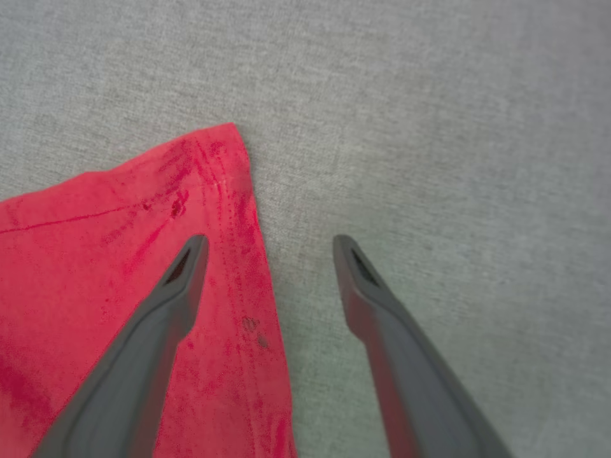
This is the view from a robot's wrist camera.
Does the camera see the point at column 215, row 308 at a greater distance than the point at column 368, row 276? Yes.
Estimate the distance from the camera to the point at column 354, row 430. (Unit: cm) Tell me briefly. 13.3 centimeters or so.
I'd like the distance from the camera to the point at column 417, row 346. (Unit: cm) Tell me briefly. 7.1 centimeters or so.
